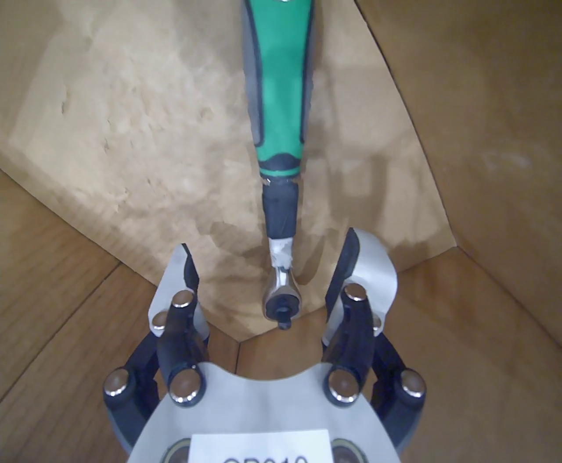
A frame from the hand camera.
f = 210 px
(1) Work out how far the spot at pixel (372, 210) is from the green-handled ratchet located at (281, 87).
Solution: Around 9.4 centimeters
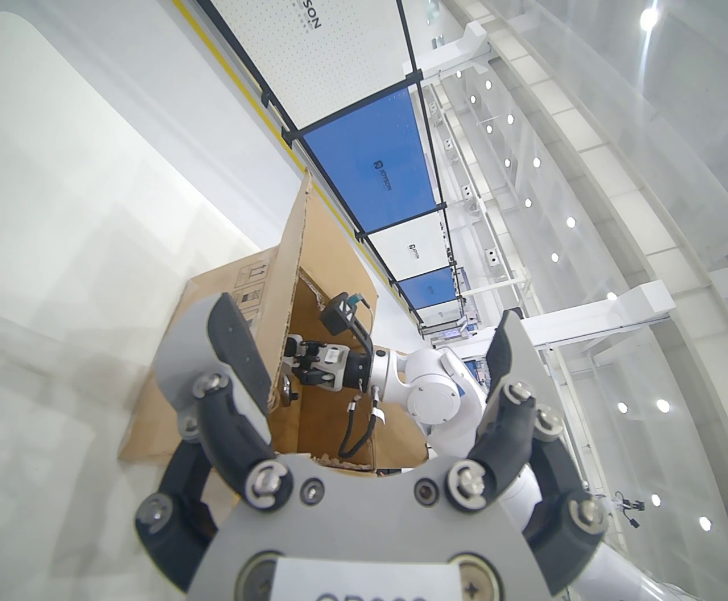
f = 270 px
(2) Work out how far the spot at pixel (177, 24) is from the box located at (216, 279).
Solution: Around 190.1 centimeters
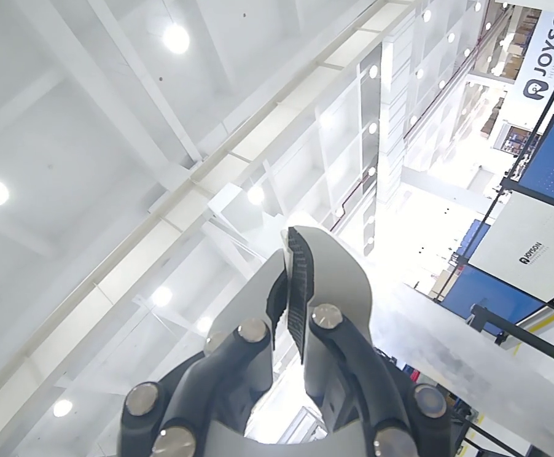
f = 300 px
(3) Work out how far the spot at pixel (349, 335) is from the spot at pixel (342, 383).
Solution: Around 1.2 centimeters
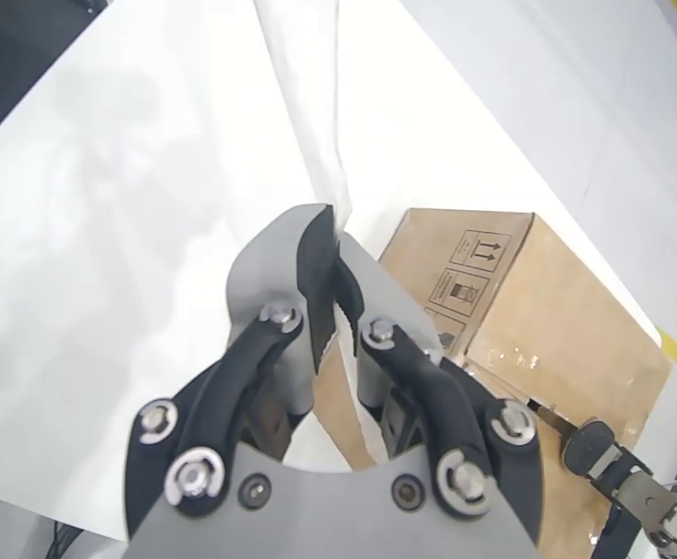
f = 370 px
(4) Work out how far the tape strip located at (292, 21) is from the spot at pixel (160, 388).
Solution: Around 33.1 centimeters
